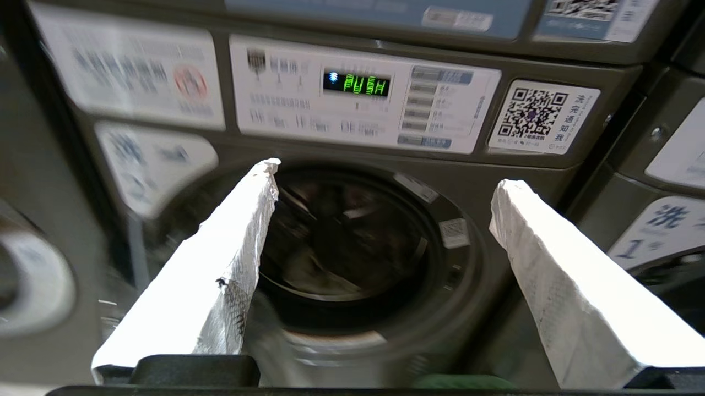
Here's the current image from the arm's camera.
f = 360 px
Using depth, how far is point column 529, row 332 from point column 508, row 293? 10.4 centimetres
Point column 465, row 361 and point column 501, row 378: distance? 8.5 centimetres
Is point column 529, row 332 more distant from the camera than 30 centimetres? Reply YES or NO. YES
What's the distance to point column 501, row 378 from the camera position? 81.5 centimetres
Is point column 508, row 293 less than 120 centimetres away from where the picture was taken? Reply YES or NO. YES
